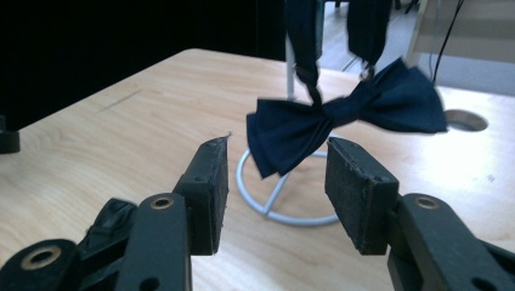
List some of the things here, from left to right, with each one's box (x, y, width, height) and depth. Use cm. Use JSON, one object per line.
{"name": "white wire stand", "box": [236, 149, 102, 78], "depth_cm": 23.3}
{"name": "navy blue bow tie", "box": [247, 59, 200, 119], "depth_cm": 14.9}

